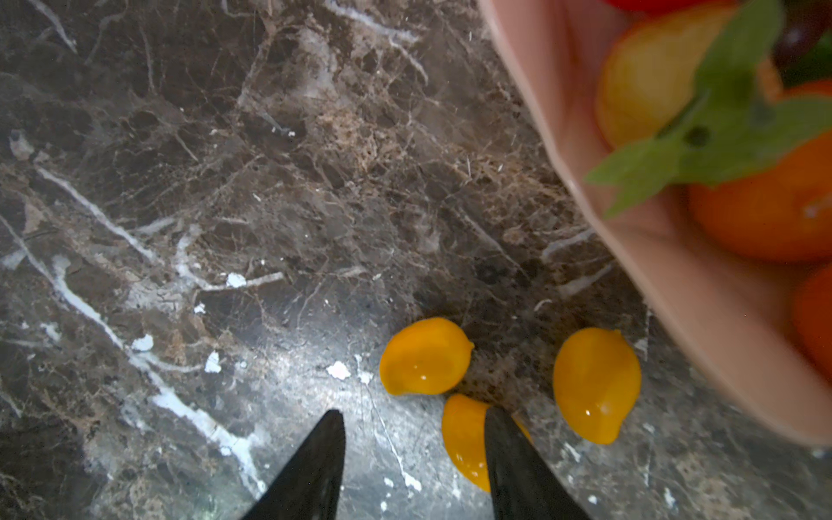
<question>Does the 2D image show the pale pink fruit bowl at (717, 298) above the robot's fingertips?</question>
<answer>yep</answer>
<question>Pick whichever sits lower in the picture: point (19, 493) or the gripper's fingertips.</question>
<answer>point (19, 493)</answer>
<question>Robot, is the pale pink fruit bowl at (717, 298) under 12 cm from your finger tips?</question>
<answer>yep</answer>
